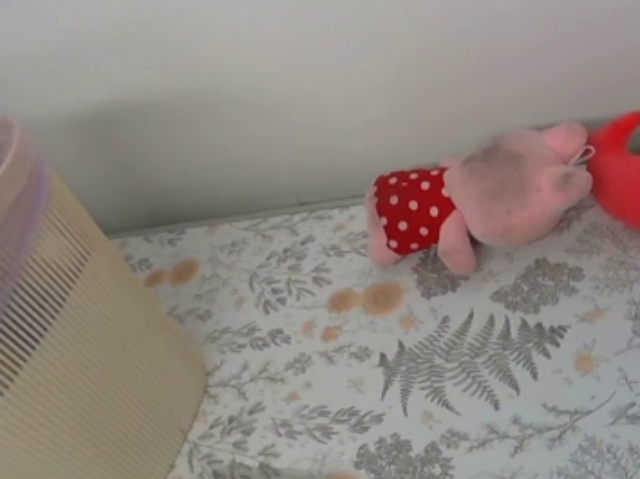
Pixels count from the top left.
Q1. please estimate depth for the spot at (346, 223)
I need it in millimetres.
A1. Roughly 757mm.

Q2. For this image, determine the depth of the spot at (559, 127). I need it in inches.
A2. Roughly 24.3in.

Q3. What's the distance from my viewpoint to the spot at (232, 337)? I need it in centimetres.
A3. Roughly 71.3cm.

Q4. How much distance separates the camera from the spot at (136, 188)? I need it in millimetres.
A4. Roughly 924mm.

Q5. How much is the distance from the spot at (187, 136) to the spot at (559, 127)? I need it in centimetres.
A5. Roughly 41.1cm.

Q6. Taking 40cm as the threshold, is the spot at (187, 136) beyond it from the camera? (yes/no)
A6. Yes.

